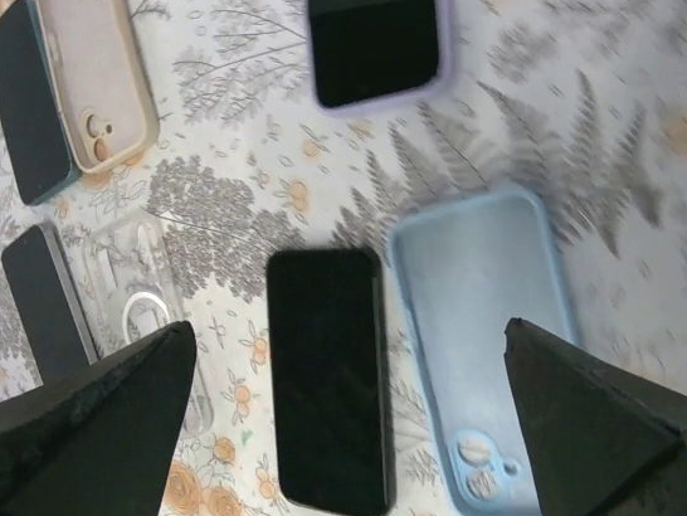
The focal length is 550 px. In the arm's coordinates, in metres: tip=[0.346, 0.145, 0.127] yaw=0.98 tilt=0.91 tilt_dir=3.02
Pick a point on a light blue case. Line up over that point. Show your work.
Light blue case: pixel (473, 248)
Going straight down, the gripper lands at: (483, 280)
Gap right in the picture ~ -0.006 m
Gap up in the picture ~ 0.016 m
Picture right, in the arm's axes = (cos(yaw), sin(yaw)) = (cos(0.98), sin(0.98)) = (0.557, 0.830)
Picture up, in the arm's axes = (-sin(yaw), cos(yaw)) = (-0.830, 0.557)
Move = gap right * picture right + gap up * picture up = -0.006 * (0.557, 0.830) + 0.016 * (-0.830, 0.557) = (-0.017, 0.004) m
New position = tip + move = (0.346, 0.145) + (-0.017, 0.004) = (0.329, 0.149) m
Length of the move = sqrt((-0.017)**2 + 0.004**2) = 0.017 m
Lined up before the move (within 0.02 m)? 0.017 < 0.02, so yes
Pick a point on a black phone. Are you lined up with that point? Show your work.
Black phone: pixel (325, 282)
Going straight down, the gripper lands at: (483, 280)
Gap right in the picture ~ -0.085 m
Gap up in the picture ~ -0.004 m
Picture right, in the arm's axes = (cos(yaw), sin(yaw)) = (cos(0.98), sin(0.98)) = (0.557, 0.830)
Picture up, in the arm's axes = (-sin(yaw), cos(yaw)) = (-0.830, 0.557)
Move = gap right * picture right + gap up * picture up = -0.085 * (0.557, 0.830) + (-0.004) * (-0.830, 0.557) = (-0.044, -0.073) m
New position = tip + move = (0.346, 0.145) + (-0.044, -0.073) = (0.302, 0.072) m
Length of the move = sqrt((-0.044)**2 + (-0.073)**2) = 0.085 m
Lined up (within 0.02 m)? 0.085 >= 0.02, so no
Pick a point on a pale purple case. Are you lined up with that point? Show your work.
Pale purple case: pixel (414, 95)
Going straight down, the gripper lands at: (483, 280)
Gap right in the picture ~ -0.030 m
Gap up in the picture ~ 0.086 m
Picture right, in the arm's axes = (cos(yaw), sin(yaw)) = (cos(0.98), sin(0.98)) = (0.557, 0.830)
Picture up, in the arm's axes = (-sin(yaw), cos(yaw)) = (-0.830, 0.557)
Move = gap right * picture right + gap up * picture up = -0.030 * (0.557, 0.830) + 0.086 * (-0.830, 0.557) = (-0.088, 0.023) m
New position = tip + move = (0.346, 0.145) + (-0.088, 0.023) = (0.258, 0.168) m
Length of the move = sqrt((-0.088)**2 + 0.023**2) = 0.091 m
Lined up (within 0.02 m)? 0.091 >= 0.02, so no
